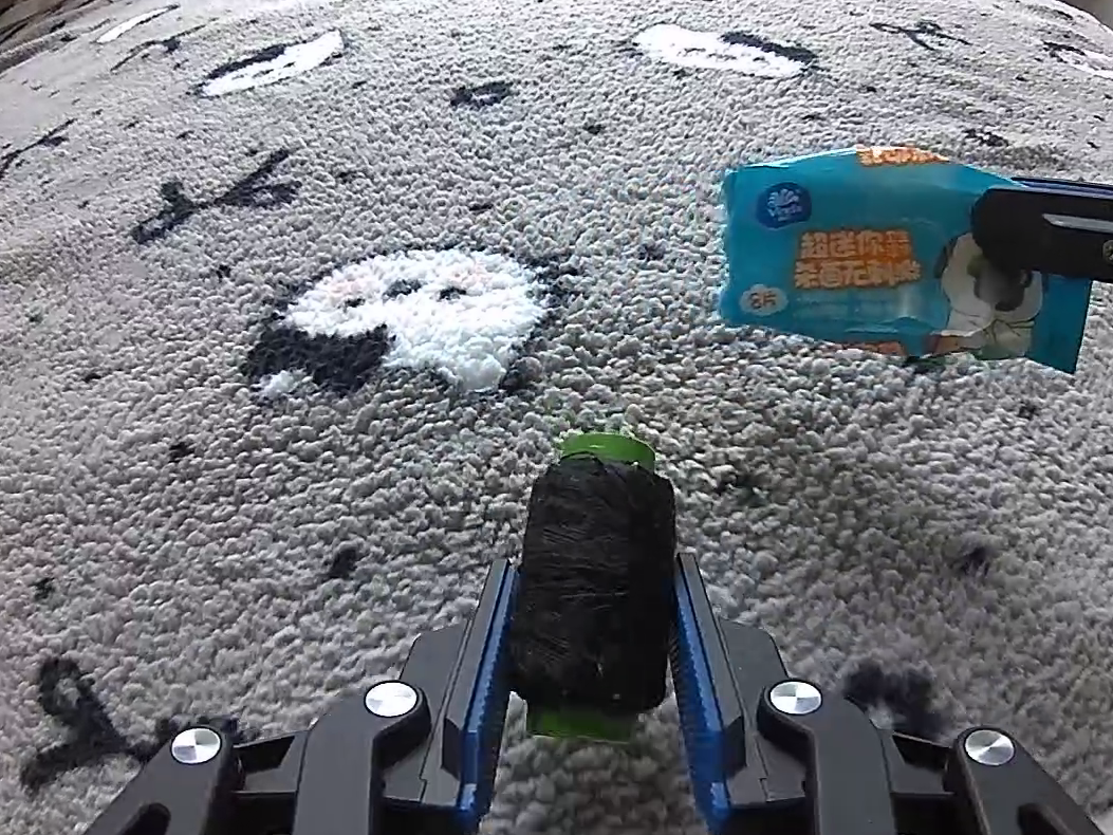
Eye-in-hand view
(1) How long would a straight line from the black spool @ column 596, row 598 to the grey fleece blanket @ column 180, row 378 be?
A. 31.0 cm B. 119.5 cm C. 15.8 cm D. 60.9 cm
Solution: C
(2) Width across the black spool, please.
A. 1.5 cm B. 4.5 cm C. 0.8 cm D. 2.6 cm
Solution: D
(3) In this image, which is closer: the grey fleece blanket or the teal pouch?
A. the teal pouch B. the grey fleece blanket
Solution: A
